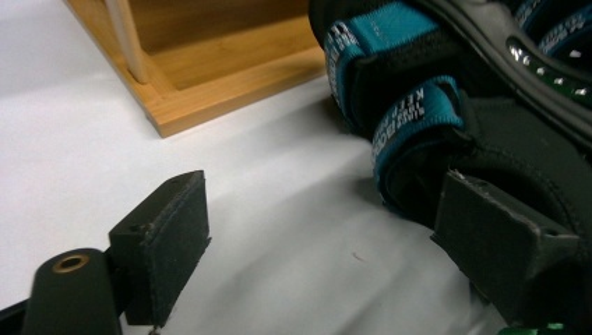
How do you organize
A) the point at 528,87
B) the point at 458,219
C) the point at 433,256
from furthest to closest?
the point at 433,256, the point at 528,87, the point at 458,219

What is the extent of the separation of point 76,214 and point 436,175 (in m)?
0.14

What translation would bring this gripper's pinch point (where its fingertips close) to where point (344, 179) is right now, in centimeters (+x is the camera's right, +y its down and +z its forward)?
(1.4, 0.0, 4.0)

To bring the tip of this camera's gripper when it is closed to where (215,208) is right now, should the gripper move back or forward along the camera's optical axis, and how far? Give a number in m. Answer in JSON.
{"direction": "forward", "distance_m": 0.020}

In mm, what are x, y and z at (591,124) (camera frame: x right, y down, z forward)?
(96, -14, 97)

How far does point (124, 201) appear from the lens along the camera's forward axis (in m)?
0.13

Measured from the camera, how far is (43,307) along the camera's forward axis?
0.05 meters

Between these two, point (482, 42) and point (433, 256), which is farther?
point (433, 256)

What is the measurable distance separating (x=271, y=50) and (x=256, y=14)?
0.06 m

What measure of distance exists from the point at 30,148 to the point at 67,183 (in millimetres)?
30

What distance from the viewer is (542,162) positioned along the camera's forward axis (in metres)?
0.09

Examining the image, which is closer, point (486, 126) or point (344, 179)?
point (486, 126)

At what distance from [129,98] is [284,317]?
14.3cm

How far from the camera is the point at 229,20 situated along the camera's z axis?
0.770 feet

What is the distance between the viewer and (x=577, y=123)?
9.8 cm

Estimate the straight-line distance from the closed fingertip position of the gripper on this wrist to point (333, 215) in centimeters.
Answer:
3.1

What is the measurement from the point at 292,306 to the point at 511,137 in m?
0.10

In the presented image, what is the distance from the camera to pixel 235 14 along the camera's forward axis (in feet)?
0.79

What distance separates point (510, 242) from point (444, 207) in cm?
2.2

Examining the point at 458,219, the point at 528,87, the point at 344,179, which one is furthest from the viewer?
the point at 344,179

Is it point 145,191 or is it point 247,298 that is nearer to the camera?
point 247,298

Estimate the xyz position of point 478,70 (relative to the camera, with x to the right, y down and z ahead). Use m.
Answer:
(0.068, -0.035, 0.110)

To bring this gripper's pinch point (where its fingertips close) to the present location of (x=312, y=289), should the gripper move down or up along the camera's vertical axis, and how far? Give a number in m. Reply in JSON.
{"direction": "down", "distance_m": 0.041}

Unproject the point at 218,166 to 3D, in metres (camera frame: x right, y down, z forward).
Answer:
(-0.037, 0.000, 0.147)

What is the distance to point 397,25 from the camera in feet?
0.38

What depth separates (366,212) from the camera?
0.463ft

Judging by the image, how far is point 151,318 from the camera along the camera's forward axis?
0.222 feet
